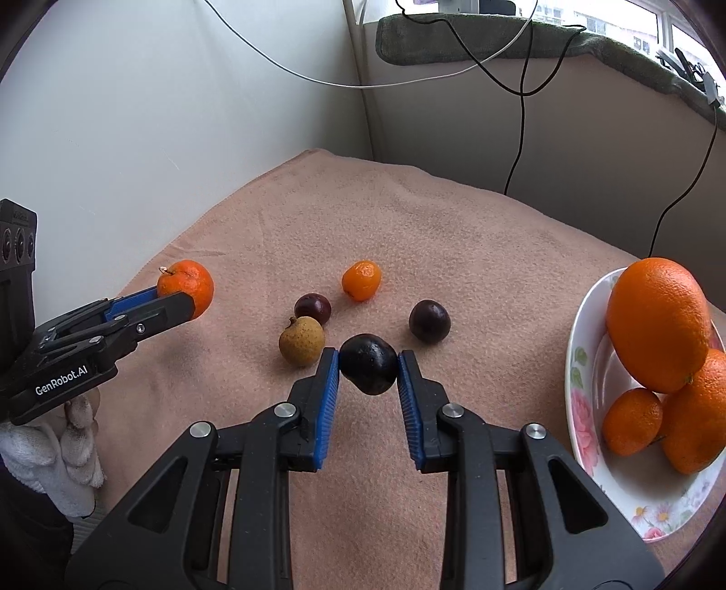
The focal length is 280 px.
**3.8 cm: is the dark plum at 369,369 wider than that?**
no

